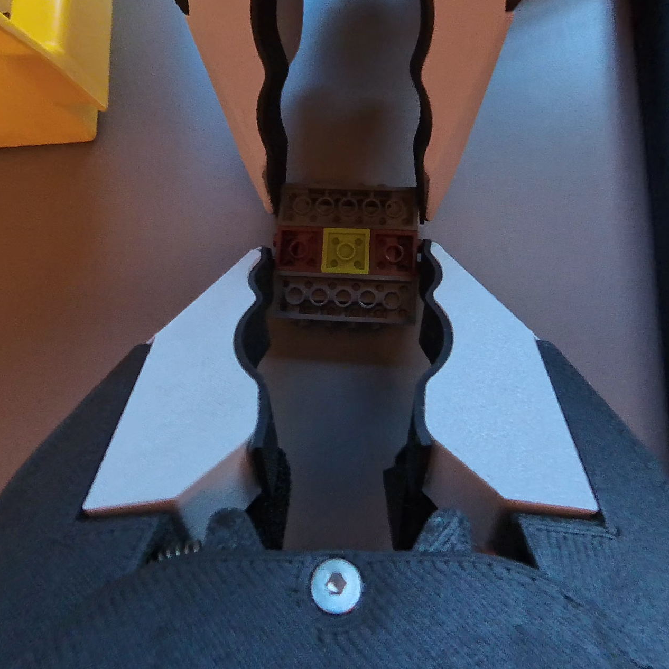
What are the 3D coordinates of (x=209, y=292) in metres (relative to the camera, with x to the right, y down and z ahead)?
(-0.032, -0.012, 0.110)

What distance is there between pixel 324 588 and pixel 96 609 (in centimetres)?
2.6

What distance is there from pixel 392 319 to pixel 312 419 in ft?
0.142

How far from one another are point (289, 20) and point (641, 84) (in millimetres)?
141

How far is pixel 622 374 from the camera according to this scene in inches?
5.74

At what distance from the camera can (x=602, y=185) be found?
15.4 centimetres

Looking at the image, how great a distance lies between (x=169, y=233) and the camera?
0.158 metres

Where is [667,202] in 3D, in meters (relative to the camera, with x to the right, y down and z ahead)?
(0.121, -0.049, 0.146)

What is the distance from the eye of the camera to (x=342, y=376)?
0.150 meters

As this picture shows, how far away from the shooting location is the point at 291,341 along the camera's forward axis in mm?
152

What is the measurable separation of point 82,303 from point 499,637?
0.158m

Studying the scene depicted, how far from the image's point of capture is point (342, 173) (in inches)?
6.25

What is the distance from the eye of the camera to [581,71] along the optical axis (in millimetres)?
160

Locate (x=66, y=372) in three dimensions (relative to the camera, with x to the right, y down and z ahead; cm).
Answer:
(-9.2, 1.2, 15.3)

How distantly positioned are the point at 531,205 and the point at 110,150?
0.165 meters

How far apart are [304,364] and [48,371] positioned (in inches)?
3.49

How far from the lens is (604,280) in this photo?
150 millimetres

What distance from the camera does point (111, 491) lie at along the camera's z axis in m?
0.069
